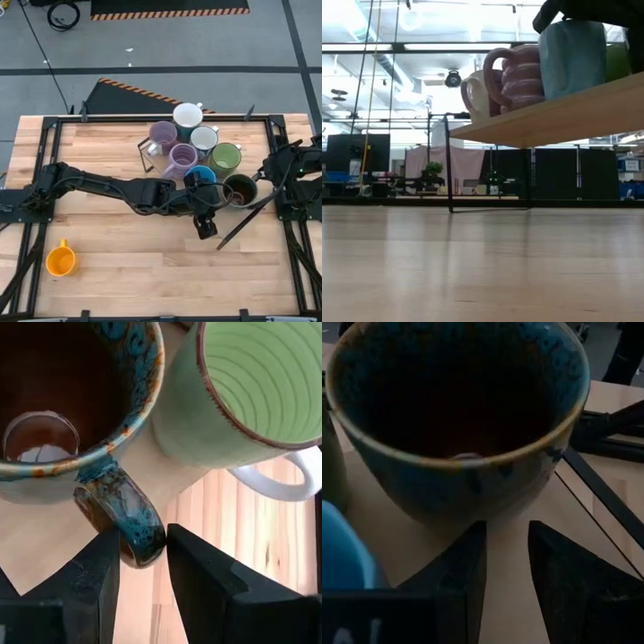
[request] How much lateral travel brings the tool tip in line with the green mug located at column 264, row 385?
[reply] Right by 83mm.
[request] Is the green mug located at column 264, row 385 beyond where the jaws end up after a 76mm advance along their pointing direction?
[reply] Yep.
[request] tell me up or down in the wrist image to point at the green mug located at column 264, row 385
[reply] Up.
